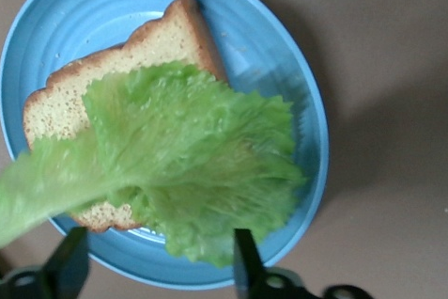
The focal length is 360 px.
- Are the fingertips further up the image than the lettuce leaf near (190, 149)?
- no
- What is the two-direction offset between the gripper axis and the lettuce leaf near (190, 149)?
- right 0.012 meters / up 0.043 meters
